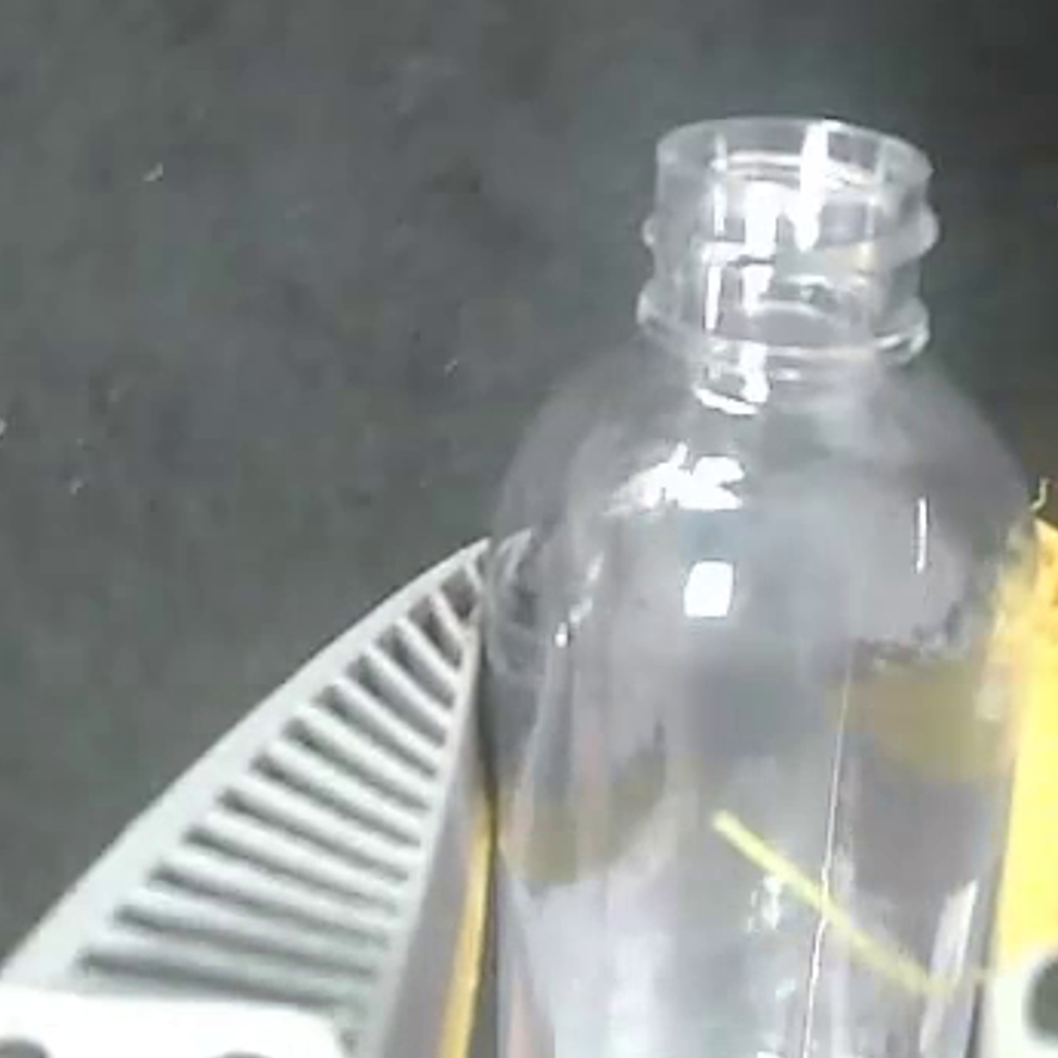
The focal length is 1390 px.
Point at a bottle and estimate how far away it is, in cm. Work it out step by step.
Position in the image: (759, 581)
Endpoints: (486, 622), (1016, 622)
Size in pixels = 1016 − 486 = 530 px
Actual size ≈ 4.1 cm
Depth = focal length × actual size / size in pixels = 1390 × 4.1 / 530 = 10.8 cm
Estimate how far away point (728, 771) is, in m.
0.10
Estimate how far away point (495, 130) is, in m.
0.16
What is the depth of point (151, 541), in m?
0.19
